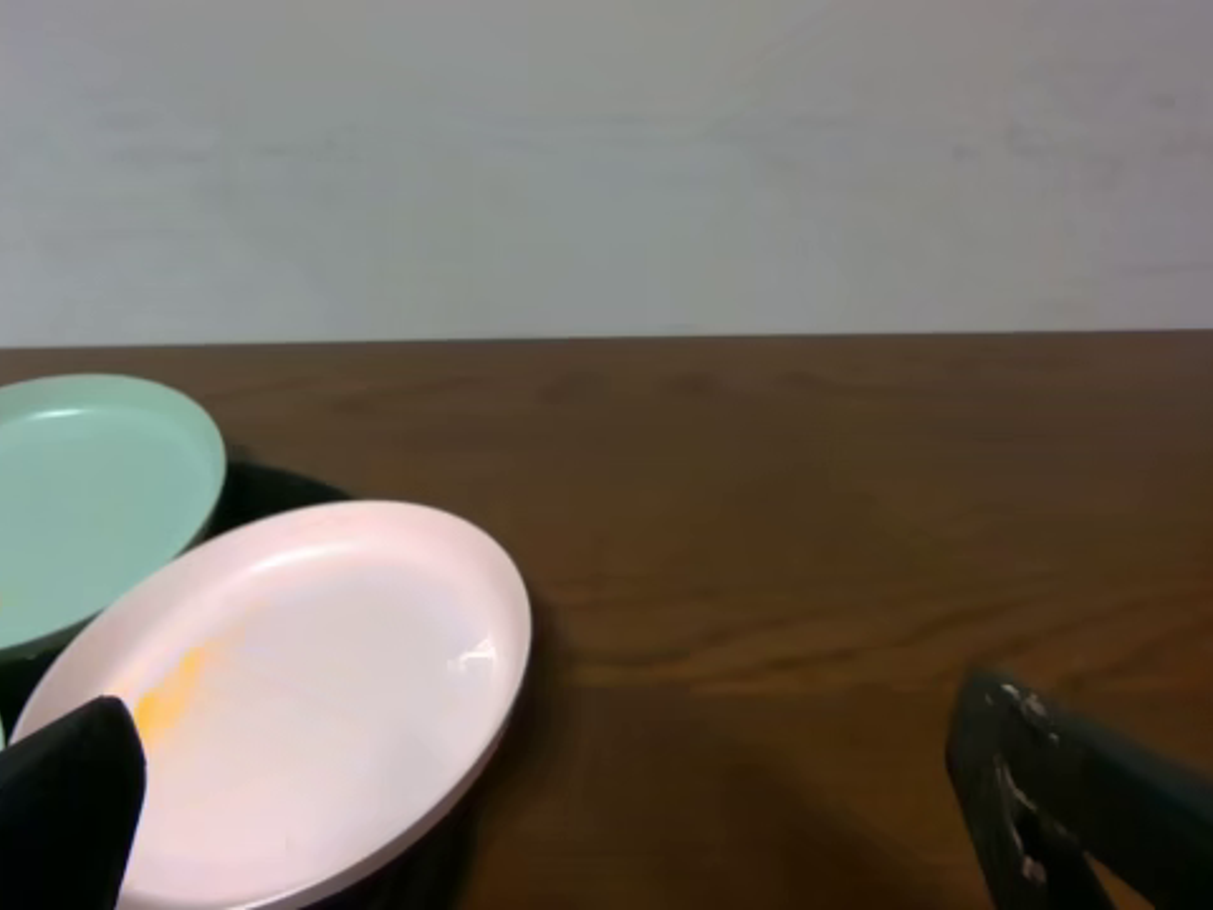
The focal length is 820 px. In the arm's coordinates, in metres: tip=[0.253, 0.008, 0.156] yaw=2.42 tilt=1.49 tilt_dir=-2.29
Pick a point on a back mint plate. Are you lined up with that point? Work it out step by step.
Back mint plate: pixel (8, 496)
Where the gripper would land if it went straight down: below the image
Gap right in the image ≈ -0.261 m
Gap up in the image ≈ 0.274 m
Image right, in the arm's axes = (cos(yaw), sin(yaw)) = (cos(2.42), sin(2.42)) = (-0.751, 0.661)
Image up, in the arm's axes = (-sin(yaw), cos(yaw)) = (-0.661, -0.751)
Move = gap right · image right + gap up · image up = -0.261 · (-0.751, 0.661) + 0.274 · (-0.661, -0.751) = (0.015, -0.378) m
New position = tip + move = (0.253, 0.008) + (0.015, -0.378) = (0.268, -0.370) m
Distance to move = √(0.015² + (-0.378)²) = 0.378 m
Lined up (within 0.02 m)? 0.378 ≥ 0.02, so no
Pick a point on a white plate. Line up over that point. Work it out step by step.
White plate: pixel (314, 683)
Where the gripper would land if it went straight down: below the image
Gap right in the image ≈ -0.082 m
Gap up in the image ≈ 0.158 m
Image right, in the arm's axes = (cos(yaw), sin(yaw)) = (cos(2.42), sin(2.42)) = (-0.751, 0.661)
Image up, in the arm's axes = (-sin(yaw), cos(yaw)) = (-0.661, -0.751)
Move = gap right · image right + gap up · image up = -0.082 · (-0.751, 0.661) + 0.158 · (-0.661, -0.751) = (-0.043, -0.173) m
New position = tip + move = (0.253, 0.008) + (-0.043, -0.173) = (0.210, -0.165) m
Distance to move = √((-0.043)² + (-0.173)²) = 0.178 m
Lined up before the move (within 0.02 m)? 0.178 ≥ 0.02, so no
